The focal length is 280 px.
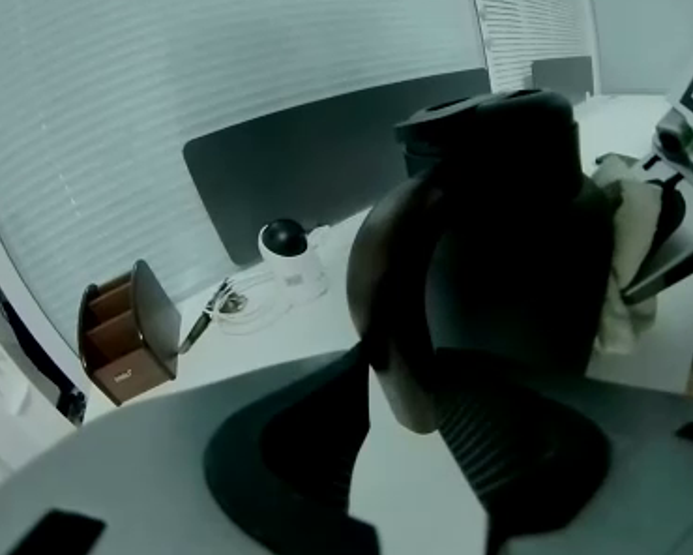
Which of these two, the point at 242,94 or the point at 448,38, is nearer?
the point at 242,94

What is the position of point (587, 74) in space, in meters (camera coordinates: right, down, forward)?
(1.230, -1.011, 0.875)

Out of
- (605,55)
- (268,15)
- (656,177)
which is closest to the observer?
(656,177)

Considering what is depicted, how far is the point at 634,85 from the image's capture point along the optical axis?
2.740 feet

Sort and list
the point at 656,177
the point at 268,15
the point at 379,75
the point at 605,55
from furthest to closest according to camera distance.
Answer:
the point at 605,55 > the point at 379,75 > the point at 268,15 > the point at 656,177

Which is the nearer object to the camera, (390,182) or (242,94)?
(242,94)

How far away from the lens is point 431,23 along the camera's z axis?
1.688 feet

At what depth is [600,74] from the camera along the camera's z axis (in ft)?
3.148

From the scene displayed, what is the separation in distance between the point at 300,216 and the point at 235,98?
10.16 inches

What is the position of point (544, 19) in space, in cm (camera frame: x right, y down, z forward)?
(77.4, -102.2, 65.4)

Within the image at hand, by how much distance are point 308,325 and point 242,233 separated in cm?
24.5

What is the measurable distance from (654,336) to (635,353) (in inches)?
1.09

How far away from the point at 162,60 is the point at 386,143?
18.68 inches

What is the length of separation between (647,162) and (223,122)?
603mm

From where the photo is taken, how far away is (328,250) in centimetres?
52.3

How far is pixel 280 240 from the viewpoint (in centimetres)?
38.7

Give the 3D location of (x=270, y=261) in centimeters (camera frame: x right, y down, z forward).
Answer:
(-10.4, -2.0, 39.2)

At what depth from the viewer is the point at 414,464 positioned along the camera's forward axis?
20.8 centimetres

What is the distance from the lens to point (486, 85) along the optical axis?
0.631 metres

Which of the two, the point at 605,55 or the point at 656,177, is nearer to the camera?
the point at 656,177

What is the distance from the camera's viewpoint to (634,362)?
17.7 centimetres

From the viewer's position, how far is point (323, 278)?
42.2cm

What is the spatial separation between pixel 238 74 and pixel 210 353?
0.469 m
